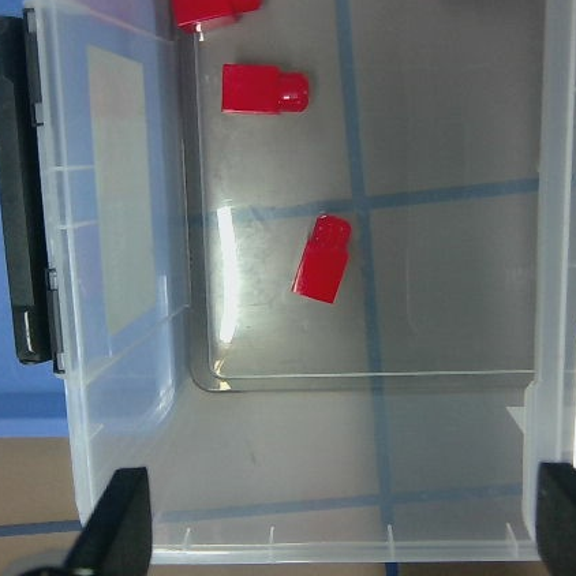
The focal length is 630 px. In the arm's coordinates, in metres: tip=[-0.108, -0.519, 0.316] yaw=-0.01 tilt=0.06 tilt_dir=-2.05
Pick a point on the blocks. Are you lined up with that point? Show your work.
Blocks: at (324, 258)
Going straight down, the gripper lands at: (318, 269)
Gap right in the picture ≈ 0.004 m
Gap up in the picture ≈ 0.008 m
Picture right, in the arm's axes = (cos(yaw), sin(yaw)) = (cos(-0.01), sin(-0.01)) = (1.000, -0.010)
Picture up, in the arm's axes = (-sin(yaw), cos(yaw)) = (0.010, 1.000)
Move = gap right × picture right + gap up × picture up = 0.004 × (1.000, -0.010) + 0.008 × (0.010, 1.000) = (0.004, 0.008) m
Target = tip + move = (-0.108, -0.519) + (0.004, 0.008) = (-0.104, -0.511) m
Length of the move = √(0.004² + 0.008²) = 0.009 m
Lined up (within 0.02 m)? 0.009 < 0.02, so yes
